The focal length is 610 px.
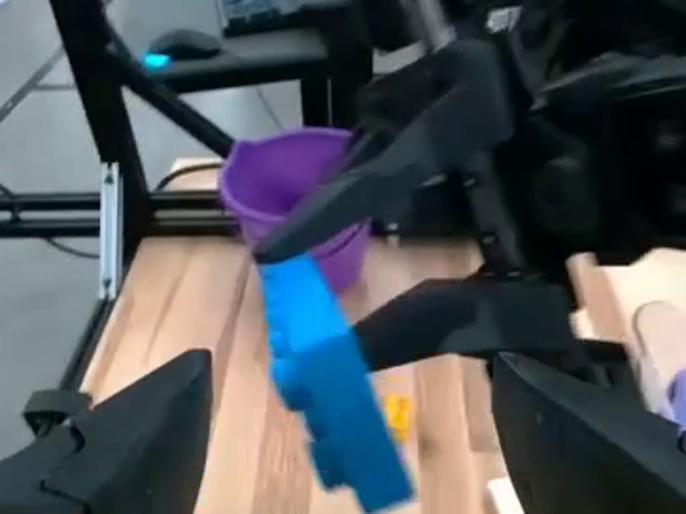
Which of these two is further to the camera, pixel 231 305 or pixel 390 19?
pixel 231 305

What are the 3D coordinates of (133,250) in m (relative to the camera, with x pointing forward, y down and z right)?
(0.729, -0.008, -0.254)

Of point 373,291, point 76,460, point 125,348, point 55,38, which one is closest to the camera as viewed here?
point 76,460

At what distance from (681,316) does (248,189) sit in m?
0.431

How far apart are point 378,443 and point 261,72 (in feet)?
3.109

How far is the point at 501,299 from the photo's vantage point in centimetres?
18.8

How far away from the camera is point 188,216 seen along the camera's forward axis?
75.3 cm

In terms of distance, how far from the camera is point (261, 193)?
65.2cm

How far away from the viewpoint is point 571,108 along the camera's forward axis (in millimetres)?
188

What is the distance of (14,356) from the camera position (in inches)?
66.29

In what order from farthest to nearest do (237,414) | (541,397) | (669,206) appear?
(237,414) → (669,206) → (541,397)

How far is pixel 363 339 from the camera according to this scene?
0.572 ft

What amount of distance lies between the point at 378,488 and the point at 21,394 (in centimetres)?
175.0

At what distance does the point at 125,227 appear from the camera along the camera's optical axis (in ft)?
2.355

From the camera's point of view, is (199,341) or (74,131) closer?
(199,341)

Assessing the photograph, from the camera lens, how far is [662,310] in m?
0.596

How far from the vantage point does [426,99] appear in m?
0.190

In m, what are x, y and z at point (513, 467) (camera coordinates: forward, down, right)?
(0.099, 0.034, 0.027)

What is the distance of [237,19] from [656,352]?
829 millimetres

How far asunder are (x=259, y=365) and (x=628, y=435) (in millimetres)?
535

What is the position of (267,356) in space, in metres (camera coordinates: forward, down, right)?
(0.599, 0.097, -0.075)

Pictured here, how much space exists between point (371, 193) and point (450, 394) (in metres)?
0.426

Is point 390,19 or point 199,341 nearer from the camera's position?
point 390,19
